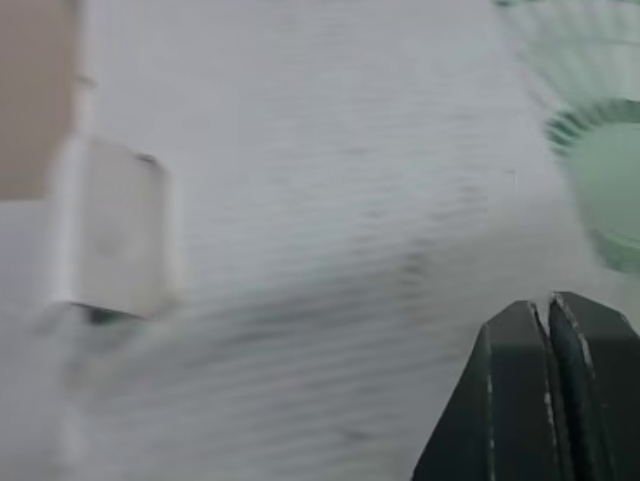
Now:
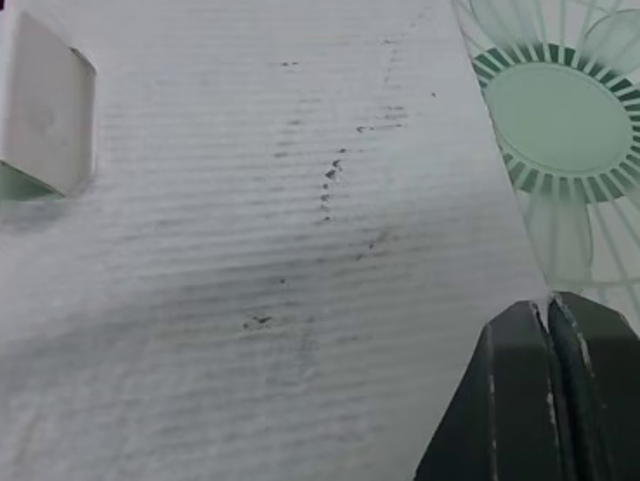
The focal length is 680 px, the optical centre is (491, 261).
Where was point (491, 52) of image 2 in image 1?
[566, 116]
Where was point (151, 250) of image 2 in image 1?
[233, 364]
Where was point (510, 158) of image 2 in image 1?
[597, 236]
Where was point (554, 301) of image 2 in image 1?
on the gripper
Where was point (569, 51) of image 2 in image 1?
out of view
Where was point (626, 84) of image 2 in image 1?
out of view
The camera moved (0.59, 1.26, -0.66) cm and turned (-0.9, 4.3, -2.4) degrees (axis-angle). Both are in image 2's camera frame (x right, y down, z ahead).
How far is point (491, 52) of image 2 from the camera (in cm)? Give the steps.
In image 1: (566, 116)
Lens distortion: small
Without the rotation = (566, 116) rotated by (0.9, -4.3, 2.4) degrees = (521, 108)
Disparity in y = 108 - 52 = 56 px
Pixels from centre = 108 - 261 = -153 px
Depth = (focal length * move down - pixels from centre * move ahead) / disparity = (680 * 1.26 - (-153) * (-0.66)) / 56 = (856.8 - 100.98) / 56 = 755.82 / 56 = 13.5 cm
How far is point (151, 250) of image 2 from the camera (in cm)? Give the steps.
In image 1: (233, 364)
Lens distortion: small
Without the rotation = (233, 364) rotated by (0.9, -4.3, 2.4) degrees = (169, 344)
Disparity in y = 344 - 250 = 94 px
Pixels from centre = 344 - 261 = 83 px
Depth = (focal length * move down - pixels from centre * move ahead) / disparity = (680 * 1.26 - 83 * (-0.66)) / 94 = (856.8 - (-54.78)) / 94 = 911.58 / 94 = 9.7 cm
